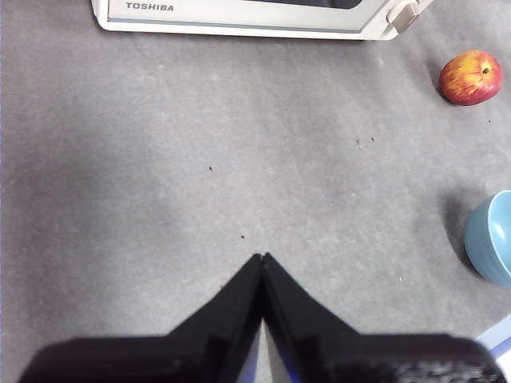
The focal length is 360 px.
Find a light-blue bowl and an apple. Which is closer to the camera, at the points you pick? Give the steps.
Light-blue bowl: pixel (489, 223), depth: about 40.0 cm
Apple: pixel (471, 77), depth: about 50.0 cm
Depths: 40.0 < 50.0
Answer: light-blue bowl
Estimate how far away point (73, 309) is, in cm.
26.8
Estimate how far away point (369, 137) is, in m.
0.450
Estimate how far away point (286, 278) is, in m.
0.108
